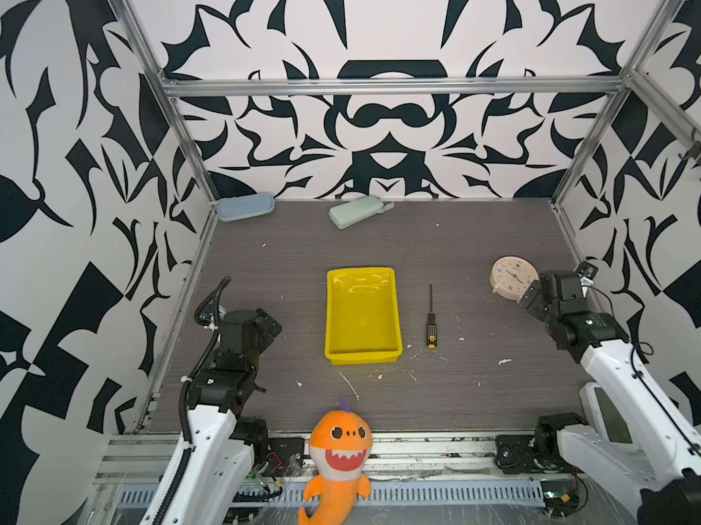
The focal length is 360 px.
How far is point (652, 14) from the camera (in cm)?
83.6
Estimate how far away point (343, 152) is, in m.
1.143
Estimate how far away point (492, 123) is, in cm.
106.1
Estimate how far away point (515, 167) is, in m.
1.193
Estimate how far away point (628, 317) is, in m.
0.942
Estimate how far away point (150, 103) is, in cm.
94.2
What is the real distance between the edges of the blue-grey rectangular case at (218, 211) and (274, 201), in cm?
18.1
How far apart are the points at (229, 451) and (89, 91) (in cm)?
74.6
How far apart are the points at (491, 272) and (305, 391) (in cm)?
58.4
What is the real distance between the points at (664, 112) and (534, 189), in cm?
46.7
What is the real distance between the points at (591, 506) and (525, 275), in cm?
51.8
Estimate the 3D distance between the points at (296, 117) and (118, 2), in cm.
45.3
